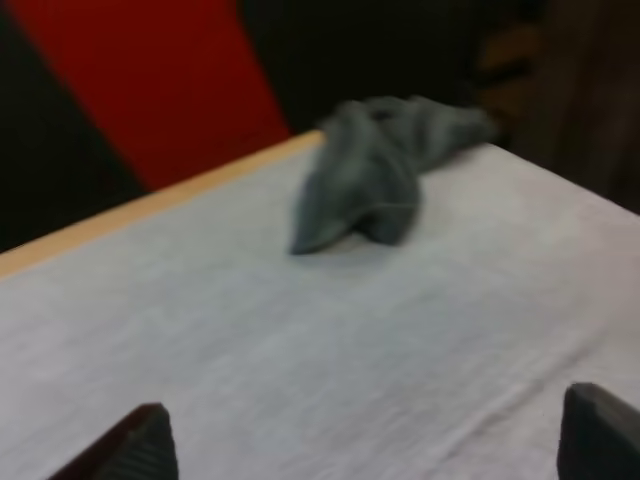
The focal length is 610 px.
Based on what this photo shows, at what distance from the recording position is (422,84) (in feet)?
4.026

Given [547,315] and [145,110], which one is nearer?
[547,315]

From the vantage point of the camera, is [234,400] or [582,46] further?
[582,46]

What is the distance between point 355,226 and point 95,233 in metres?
0.300

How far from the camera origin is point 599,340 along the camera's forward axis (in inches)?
21.28

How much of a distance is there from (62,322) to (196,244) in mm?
158

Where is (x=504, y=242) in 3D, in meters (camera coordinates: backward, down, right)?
(-0.647, -0.009, 0.182)

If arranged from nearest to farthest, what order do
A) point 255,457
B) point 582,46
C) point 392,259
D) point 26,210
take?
point 255,457 → point 392,259 → point 26,210 → point 582,46

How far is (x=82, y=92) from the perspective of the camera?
835 millimetres

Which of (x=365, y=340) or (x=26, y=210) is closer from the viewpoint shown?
(x=365, y=340)

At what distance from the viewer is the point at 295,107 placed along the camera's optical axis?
106.1cm

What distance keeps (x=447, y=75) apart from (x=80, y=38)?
73.4 centimetres

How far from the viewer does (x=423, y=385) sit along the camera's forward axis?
1.700ft

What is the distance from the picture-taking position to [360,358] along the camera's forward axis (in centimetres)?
54.5

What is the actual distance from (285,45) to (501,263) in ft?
1.833

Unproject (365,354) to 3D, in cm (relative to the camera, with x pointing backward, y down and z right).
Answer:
(-54.7, 9.3, 2.9)

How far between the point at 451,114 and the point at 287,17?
0.327 metres

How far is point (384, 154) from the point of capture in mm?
780

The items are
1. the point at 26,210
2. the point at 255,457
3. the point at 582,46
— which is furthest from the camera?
the point at 582,46

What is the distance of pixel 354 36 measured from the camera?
3.480ft

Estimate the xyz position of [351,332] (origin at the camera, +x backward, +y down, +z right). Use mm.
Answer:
(-568, 76, 18)

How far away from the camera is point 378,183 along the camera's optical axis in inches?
28.67

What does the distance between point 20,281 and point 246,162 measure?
0.303 metres
